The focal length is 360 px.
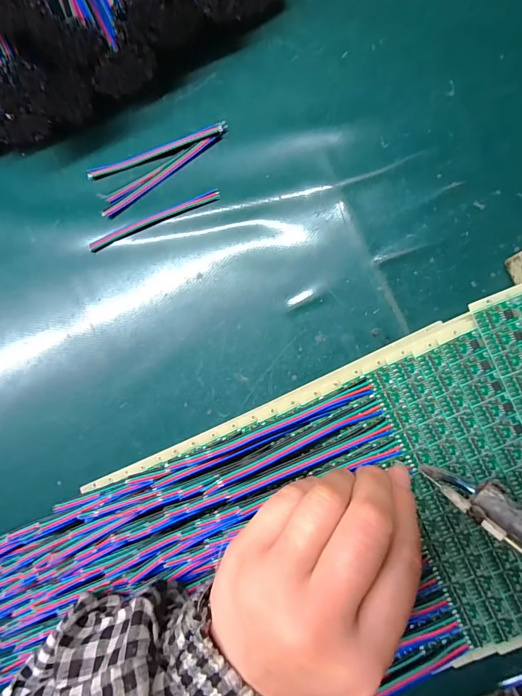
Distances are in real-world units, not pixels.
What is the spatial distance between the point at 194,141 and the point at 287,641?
11.17 inches

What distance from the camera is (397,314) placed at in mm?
238

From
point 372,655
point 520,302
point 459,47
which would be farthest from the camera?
point 459,47

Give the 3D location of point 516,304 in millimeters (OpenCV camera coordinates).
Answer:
(132, -22, 187)

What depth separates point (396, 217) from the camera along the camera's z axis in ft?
0.795

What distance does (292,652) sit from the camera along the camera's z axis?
0.133 m

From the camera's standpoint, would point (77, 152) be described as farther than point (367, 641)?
Yes

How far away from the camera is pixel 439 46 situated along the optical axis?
0.247 metres

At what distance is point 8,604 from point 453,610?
0.862 feet

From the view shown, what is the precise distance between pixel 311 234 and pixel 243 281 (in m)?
0.056

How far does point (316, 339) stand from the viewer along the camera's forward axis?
0.794 feet

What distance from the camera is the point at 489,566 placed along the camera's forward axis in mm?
190

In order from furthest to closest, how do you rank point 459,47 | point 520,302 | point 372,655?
point 459,47 → point 520,302 → point 372,655

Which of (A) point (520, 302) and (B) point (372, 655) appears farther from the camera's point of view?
(A) point (520, 302)

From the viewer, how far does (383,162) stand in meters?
0.245

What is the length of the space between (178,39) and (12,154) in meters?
0.143

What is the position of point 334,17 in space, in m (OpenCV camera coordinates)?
(0.051, -0.229, 0.252)

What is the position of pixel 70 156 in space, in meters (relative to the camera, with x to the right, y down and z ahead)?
(-0.136, -0.137, 0.259)

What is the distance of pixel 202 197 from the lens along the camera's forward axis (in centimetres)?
25.1

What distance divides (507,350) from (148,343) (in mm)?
212

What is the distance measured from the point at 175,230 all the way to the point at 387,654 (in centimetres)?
25.0

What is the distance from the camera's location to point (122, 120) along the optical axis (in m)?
0.260

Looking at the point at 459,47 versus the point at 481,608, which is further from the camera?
the point at 459,47
